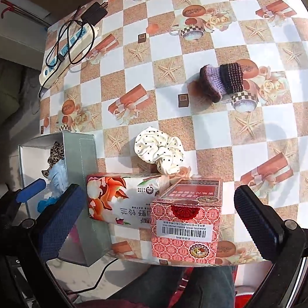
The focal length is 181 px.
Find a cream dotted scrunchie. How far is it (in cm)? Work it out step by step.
Pixel: (159, 152)
Opposite edges: (134, 141), (183, 160)
Size in pixels = √((183 − 134)² + (160 − 141)²) = 53 px
Real size ≈ 9.1 cm
Distance from the camera = focal length × real size ÷ size in pixels = 181 × 9.1 ÷ 53 = 31.1 cm
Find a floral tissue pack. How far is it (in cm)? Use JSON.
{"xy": [125, 200], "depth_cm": 29.2}
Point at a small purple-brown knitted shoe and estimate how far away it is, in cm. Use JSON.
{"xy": [220, 78], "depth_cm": 26.8}
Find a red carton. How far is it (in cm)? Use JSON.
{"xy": [185, 223], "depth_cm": 17.3}
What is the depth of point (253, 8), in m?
0.284
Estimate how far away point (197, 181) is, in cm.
28.1
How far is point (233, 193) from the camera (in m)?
0.296
